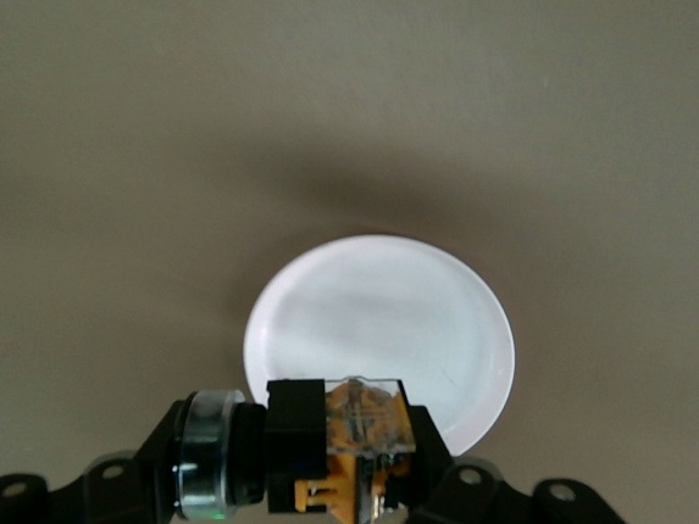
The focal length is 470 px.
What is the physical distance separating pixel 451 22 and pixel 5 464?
0.494 meters

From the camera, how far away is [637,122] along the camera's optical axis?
11.40 inches

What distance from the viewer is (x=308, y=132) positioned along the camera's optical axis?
30.3cm

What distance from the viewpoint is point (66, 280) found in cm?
34.4

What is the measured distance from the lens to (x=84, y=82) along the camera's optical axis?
302 millimetres

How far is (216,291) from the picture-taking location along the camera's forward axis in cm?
33.9

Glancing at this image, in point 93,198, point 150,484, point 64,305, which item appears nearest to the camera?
point 150,484

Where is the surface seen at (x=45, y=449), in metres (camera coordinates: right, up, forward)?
(-0.256, -0.158, 0.390)

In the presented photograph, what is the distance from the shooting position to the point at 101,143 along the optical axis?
0.313m

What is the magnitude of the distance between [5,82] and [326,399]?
32.2cm

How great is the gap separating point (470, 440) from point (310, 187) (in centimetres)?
21.2

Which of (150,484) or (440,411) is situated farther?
(440,411)

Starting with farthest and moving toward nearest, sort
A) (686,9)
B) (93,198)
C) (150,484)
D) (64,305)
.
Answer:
1. (64,305)
2. (93,198)
3. (686,9)
4. (150,484)

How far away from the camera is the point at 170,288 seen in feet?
1.118

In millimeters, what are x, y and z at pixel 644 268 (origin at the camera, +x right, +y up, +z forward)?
(195, -4, 315)

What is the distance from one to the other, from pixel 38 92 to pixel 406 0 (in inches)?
9.76

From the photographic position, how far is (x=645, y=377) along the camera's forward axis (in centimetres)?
33.7

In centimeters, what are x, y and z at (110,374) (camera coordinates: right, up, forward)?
(-18.8, -8.9, 36.5)

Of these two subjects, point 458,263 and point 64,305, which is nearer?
point 458,263

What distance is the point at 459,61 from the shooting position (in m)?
0.285

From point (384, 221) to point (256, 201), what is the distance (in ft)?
0.287

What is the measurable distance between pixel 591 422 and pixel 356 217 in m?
0.229

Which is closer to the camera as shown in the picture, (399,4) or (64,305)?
(399,4)
